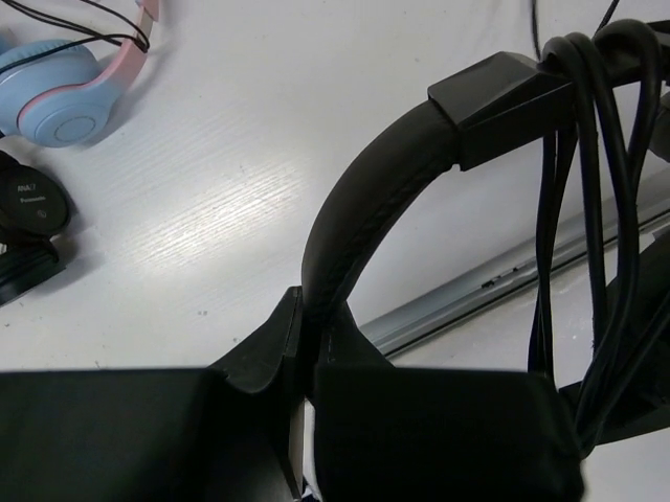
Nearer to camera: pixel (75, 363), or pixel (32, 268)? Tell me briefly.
Pixel (32, 268).
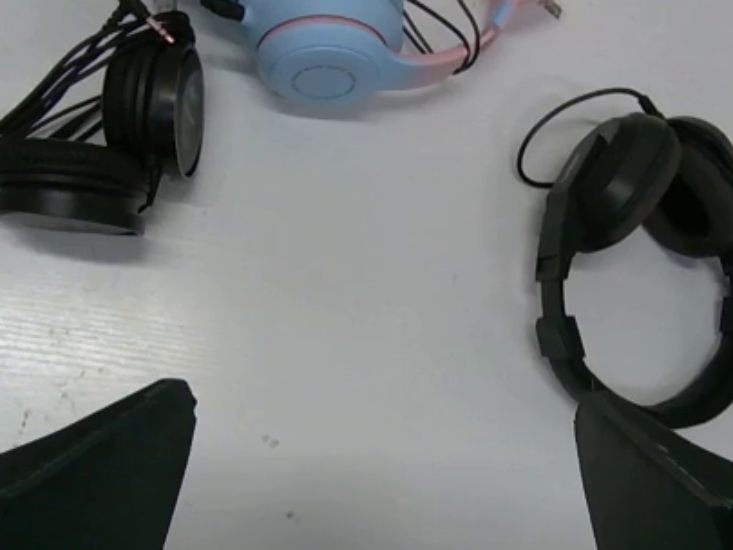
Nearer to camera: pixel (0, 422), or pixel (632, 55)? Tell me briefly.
Pixel (0, 422).
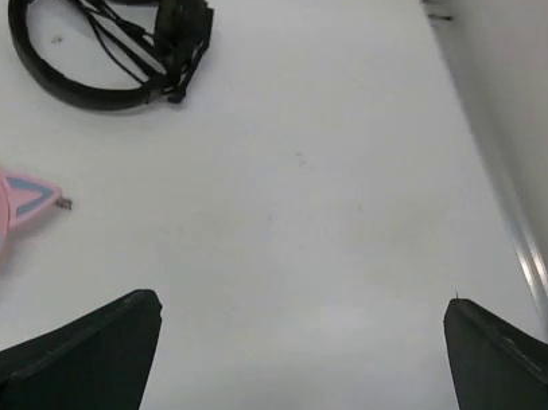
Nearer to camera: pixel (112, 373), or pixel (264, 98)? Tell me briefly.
Pixel (112, 373).
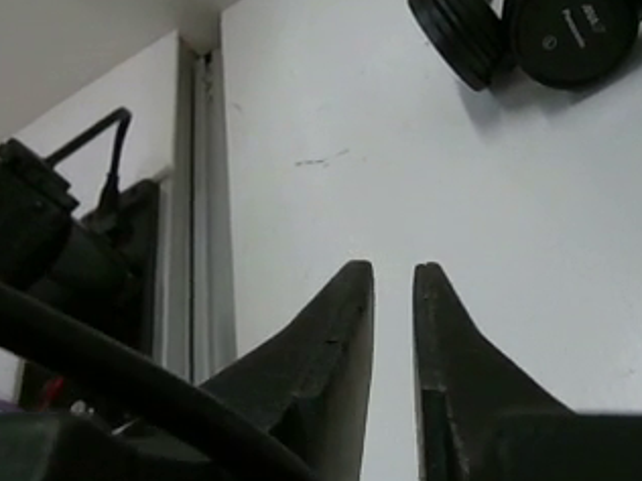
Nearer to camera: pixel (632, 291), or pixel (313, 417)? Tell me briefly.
Pixel (313, 417).
